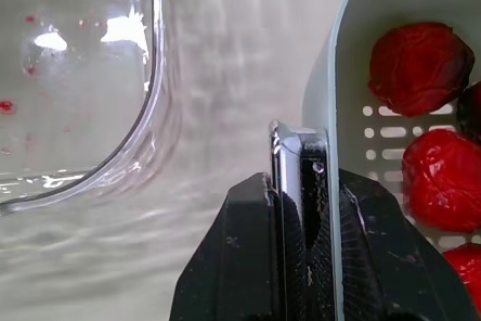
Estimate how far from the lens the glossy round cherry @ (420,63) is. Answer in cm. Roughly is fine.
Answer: The glossy round cherry @ (420,63) is at a depth of 12 centimetres.
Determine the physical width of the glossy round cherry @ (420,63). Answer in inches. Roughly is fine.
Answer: To grasp the glossy round cherry @ (420,63), the gripper must open about 1 inch.
